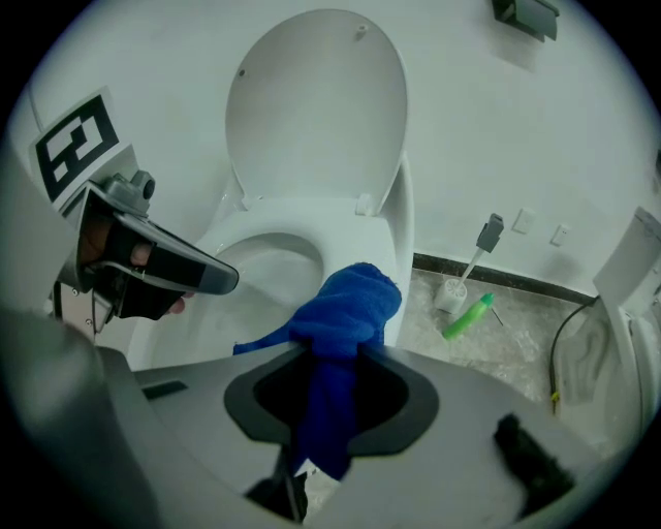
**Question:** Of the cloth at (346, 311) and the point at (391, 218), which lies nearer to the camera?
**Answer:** Pretty sure it's the cloth at (346, 311).

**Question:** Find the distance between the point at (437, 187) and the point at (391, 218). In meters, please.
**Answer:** That's roughly 0.422 m.

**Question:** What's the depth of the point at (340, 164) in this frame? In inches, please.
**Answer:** Approximately 9.5 in.

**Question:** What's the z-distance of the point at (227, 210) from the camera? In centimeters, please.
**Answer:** It's roughly 32.3 cm from the lens.

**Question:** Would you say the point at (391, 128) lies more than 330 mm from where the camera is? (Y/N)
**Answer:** N

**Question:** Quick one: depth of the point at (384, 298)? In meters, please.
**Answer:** It's about 0.100 m away.

